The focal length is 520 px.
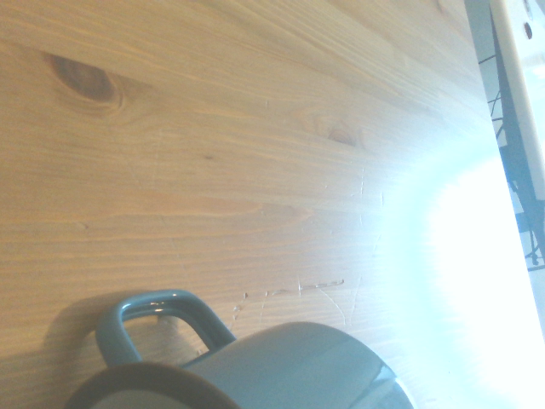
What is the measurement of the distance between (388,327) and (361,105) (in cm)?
15.4

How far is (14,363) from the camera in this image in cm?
14.8

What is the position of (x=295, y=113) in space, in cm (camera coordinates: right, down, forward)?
(1.3, -5.1, 29.8)

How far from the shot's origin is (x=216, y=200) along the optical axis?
0.229 meters

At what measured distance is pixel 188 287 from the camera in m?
0.204

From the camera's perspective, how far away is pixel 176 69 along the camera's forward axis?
22.9 cm

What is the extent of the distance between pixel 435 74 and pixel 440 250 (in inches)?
7.79

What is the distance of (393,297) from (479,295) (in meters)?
0.168

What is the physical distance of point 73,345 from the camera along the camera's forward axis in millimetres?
163

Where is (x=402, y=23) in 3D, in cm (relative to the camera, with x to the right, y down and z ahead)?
(11.8, -16.4, 48.4)

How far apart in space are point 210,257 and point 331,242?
0.098m

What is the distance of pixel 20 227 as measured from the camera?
0.159 m

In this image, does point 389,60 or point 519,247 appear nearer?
point 389,60

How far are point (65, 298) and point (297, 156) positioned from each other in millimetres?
157

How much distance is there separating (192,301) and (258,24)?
165 mm

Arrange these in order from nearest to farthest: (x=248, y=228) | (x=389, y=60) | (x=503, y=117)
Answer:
(x=248, y=228), (x=389, y=60), (x=503, y=117)

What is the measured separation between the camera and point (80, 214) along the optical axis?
175 mm

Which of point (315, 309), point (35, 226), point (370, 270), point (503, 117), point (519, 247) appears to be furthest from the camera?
point (503, 117)

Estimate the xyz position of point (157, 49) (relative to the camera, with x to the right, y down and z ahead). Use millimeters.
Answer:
(-48, -65, 223)

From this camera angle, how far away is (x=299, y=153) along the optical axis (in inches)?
11.49

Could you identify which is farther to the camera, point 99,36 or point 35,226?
point 99,36

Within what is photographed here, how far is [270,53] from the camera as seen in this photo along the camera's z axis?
292 millimetres

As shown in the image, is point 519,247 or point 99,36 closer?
point 99,36
